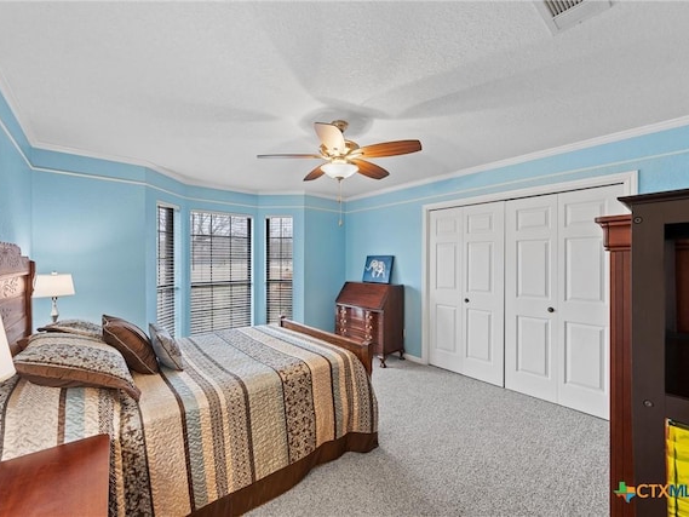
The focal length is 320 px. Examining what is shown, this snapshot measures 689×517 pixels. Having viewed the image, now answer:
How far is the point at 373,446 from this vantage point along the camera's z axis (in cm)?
238

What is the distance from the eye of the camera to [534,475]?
2.15 meters

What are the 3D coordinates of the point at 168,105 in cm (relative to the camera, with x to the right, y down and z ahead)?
(-121, -105, 216)

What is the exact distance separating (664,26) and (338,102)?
5.27ft

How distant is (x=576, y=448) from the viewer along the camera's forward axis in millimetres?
2465

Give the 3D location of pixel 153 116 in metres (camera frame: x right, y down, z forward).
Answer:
(-1.43, -1.06, 2.33)

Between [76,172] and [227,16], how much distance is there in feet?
8.84

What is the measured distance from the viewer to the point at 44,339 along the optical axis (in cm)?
166

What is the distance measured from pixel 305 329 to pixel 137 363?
4.81 ft

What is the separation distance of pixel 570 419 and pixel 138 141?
15.0 ft

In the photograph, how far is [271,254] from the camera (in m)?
5.03

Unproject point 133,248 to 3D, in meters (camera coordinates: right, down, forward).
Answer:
(-2.27, -0.11, 3.35)

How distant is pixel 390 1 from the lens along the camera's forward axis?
1.32 m

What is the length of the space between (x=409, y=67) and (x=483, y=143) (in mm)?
1536

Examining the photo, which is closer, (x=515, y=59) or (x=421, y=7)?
(x=421, y=7)

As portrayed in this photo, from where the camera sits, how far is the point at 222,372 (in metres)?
2.02

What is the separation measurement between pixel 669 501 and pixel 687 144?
2.78 meters

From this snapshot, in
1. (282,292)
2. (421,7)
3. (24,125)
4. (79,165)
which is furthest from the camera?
(282,292)

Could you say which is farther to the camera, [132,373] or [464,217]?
[464,217]

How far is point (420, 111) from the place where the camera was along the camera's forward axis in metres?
2.30

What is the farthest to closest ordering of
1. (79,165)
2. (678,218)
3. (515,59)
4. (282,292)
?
(282,292) → (79,165) → (515,59) → (678,218)

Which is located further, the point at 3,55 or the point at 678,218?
the point at 3,55

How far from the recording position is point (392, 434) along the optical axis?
2599mm
